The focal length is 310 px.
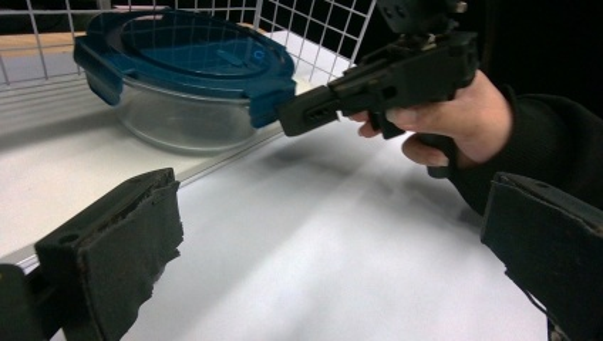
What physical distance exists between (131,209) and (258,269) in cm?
14.0

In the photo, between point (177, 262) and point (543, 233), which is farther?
point (177, 262)

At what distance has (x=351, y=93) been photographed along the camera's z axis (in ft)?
0.676

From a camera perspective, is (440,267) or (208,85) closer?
(208,85)

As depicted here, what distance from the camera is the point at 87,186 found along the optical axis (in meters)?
0.190

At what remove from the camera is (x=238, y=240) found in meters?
0.208

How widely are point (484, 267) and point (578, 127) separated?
126 mm

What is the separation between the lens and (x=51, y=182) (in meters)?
0.185

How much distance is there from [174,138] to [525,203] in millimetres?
223

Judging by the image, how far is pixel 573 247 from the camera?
6.5 centimetres

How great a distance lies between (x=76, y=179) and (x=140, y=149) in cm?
4.7

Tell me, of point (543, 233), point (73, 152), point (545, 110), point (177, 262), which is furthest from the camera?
point (545, 110)

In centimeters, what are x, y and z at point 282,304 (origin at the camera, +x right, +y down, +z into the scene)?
(-1.1, 7.9, 18.1)

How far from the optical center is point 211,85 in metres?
0.208

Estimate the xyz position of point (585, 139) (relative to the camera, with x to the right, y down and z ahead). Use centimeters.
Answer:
(20.2, -2.2, 21.9)

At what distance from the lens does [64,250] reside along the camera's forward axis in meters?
0.051

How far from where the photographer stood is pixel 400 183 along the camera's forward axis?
31.4cm
